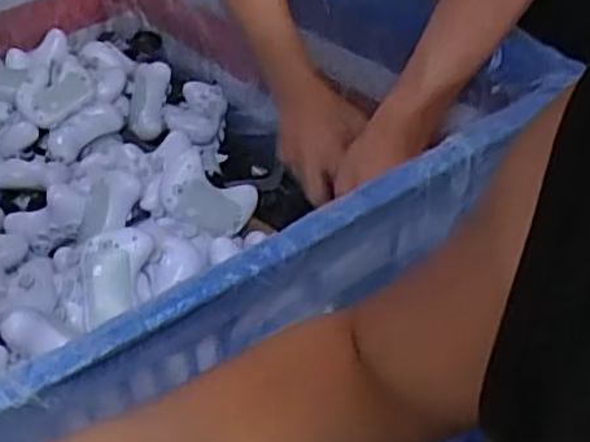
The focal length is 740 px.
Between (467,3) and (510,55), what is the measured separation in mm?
87

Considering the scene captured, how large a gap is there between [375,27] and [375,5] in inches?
0.95

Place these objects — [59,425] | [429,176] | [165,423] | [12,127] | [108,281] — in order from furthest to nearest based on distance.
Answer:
[12,127] → [108,281] → [429,176] → [59,425] → [165,423]

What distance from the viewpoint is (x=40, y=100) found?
39.23 inches

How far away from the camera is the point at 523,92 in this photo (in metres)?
0.693

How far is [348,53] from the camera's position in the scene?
893 millimetres

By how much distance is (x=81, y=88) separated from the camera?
1.020 meters

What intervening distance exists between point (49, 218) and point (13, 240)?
0.159ft

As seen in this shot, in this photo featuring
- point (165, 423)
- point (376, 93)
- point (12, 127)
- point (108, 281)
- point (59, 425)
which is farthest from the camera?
point (12, 127)

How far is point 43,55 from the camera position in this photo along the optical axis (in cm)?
109.7

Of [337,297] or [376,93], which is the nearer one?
[337,297]

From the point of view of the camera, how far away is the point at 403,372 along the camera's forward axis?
0.376 meters

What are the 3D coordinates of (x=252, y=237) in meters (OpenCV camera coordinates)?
(-0.050, 0.019, 0.849)

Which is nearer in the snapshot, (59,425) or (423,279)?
(423,279)

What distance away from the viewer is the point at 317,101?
0.816m

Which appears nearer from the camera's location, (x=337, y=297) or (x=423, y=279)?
(x=423, y=279)

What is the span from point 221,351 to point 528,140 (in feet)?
1.026

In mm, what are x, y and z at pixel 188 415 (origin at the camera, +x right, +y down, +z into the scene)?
(-54, 99, 373)

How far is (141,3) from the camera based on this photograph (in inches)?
46.02

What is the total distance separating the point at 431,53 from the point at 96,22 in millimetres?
757

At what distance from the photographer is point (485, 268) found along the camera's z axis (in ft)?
1.004

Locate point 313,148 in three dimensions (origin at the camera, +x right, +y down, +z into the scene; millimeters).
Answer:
(17, -80, 844)

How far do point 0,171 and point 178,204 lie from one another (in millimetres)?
318
